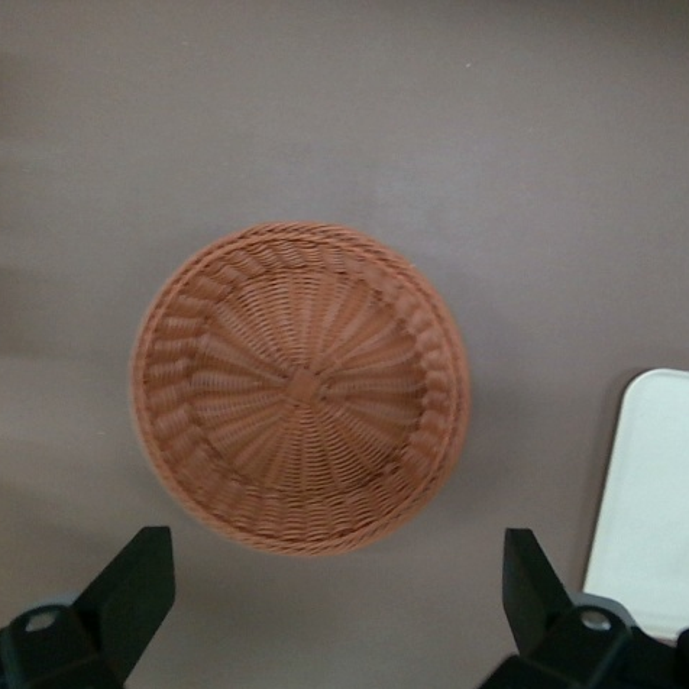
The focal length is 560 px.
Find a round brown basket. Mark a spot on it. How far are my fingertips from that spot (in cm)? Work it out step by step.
Where the fingertips would meet: pixel (343, 534), depth ~ 16.3 cm
Round brown basket: pixel (301, 384), depth ~ 51.9 cm
Ahead = object depth - fingertip depth = 51.9 - 16.3 = 35.6 cm
Right of the fingertips ~ -6.4 cm
Down from the fingertips ~ -2.5 cm
Distance = sqrt(ahead**2 + right**2 + down**2) = sqrt(35.6**2 + (-6.4)**2 + (-2.5)**2) = 36.3 cm
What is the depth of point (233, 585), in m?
0.566
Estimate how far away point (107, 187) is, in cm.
51.5
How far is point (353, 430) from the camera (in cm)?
52.5
